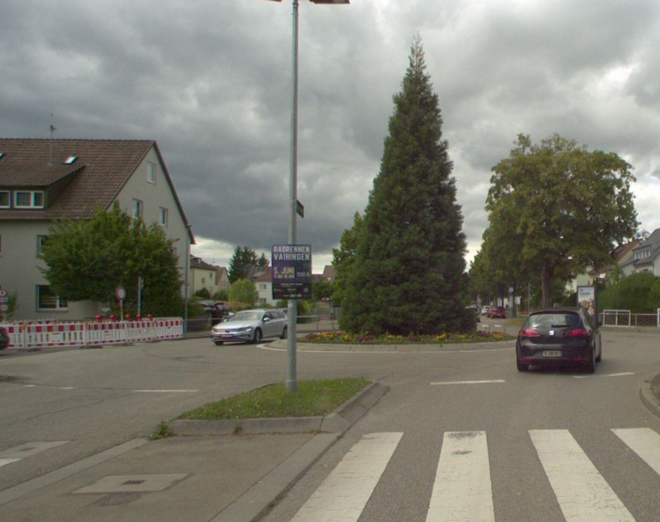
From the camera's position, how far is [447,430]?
6890mm

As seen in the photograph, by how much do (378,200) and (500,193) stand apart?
1034 inches

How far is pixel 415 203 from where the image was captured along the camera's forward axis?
23329mm

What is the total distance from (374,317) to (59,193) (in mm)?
26613

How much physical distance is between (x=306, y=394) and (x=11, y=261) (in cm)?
3608

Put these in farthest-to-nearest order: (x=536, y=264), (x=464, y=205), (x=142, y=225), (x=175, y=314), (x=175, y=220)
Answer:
(x=175, y=220) > (x=536, y=264) > (x=142, y=225) > (x=175, y=314) > (x=464, y=205)

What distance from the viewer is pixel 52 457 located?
7.08 meters

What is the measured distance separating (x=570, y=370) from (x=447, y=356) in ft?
16.6

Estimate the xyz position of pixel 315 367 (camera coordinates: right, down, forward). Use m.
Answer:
(-0.21, 2.65, 15.05)

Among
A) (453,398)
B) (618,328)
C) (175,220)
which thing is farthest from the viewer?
(175,220)

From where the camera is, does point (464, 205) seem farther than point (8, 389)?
Yes

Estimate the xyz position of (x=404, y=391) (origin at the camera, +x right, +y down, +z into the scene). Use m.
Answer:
(1.34, 2.27, 10.09)

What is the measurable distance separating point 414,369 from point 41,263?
32394 millimetres

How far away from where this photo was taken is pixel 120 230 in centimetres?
3626

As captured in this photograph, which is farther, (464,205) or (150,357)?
(464,205)

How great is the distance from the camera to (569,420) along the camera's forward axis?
22.4 ft

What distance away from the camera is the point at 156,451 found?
6.81 m

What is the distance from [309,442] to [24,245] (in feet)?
124

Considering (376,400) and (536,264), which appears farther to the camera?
(536,264)

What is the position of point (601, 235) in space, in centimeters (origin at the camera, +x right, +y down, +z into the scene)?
(2212, -230, 4359)

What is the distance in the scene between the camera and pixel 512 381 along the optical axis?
10.5 meters

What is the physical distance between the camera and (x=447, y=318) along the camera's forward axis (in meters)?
22.5

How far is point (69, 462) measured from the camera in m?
6.67
